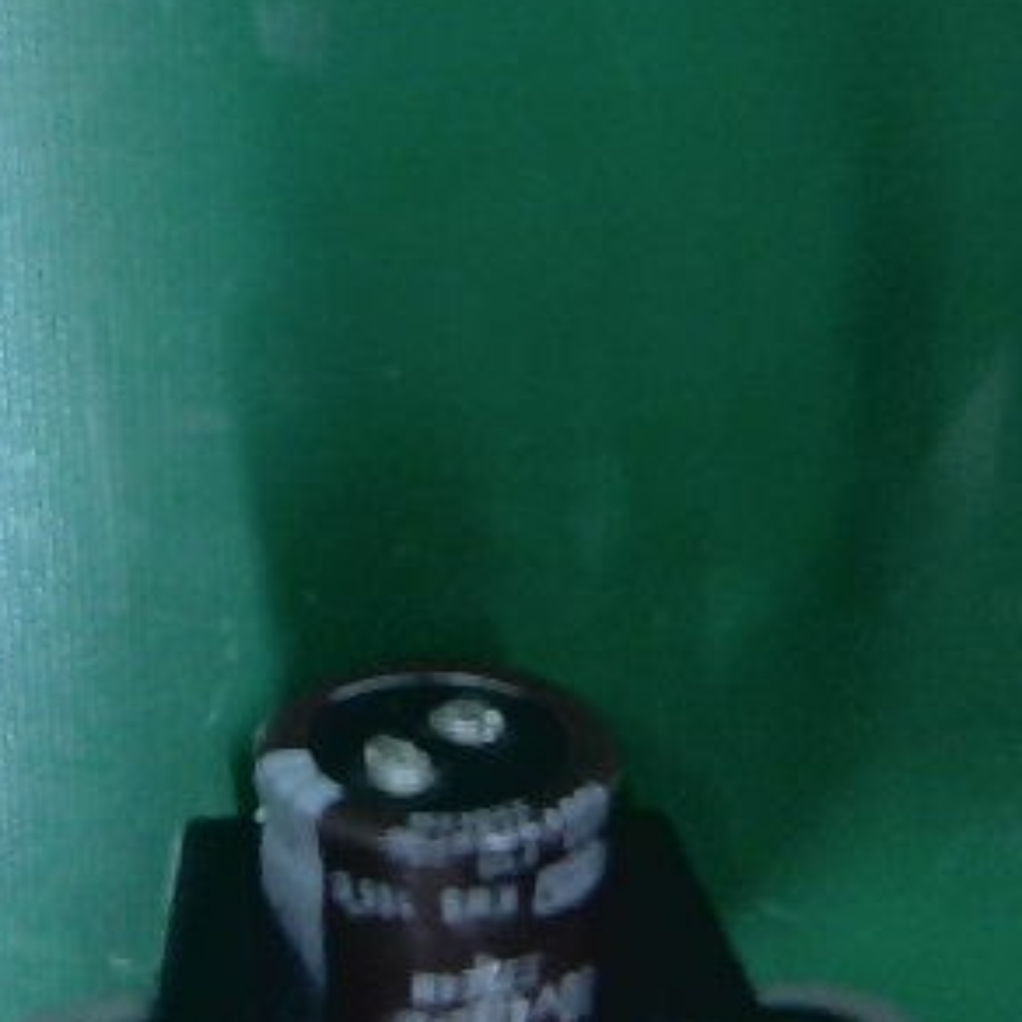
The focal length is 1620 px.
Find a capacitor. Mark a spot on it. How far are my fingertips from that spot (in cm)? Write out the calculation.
Where the fingertips would meet: pixel (424, 912), depth ~ 16.0 cm
Capacitor: pixel (439, 803), depth ~ 12.4 cm
Ahead = object depth - fingertip depth = 12.4 - 16.0 = -3.6 cm
Right of the fingertips ~ -0.1 cm
Down from the fingertips ~ -2.2 cm
Total distance = sqrt(ahead**2 + right**2 + down**2) = sqrt((-3.6)**2 + (-0.1)**2 + (-2.2)**2) = 4.2 cm
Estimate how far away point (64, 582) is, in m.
0.151
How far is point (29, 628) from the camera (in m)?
0.153
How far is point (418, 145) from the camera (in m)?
0.137
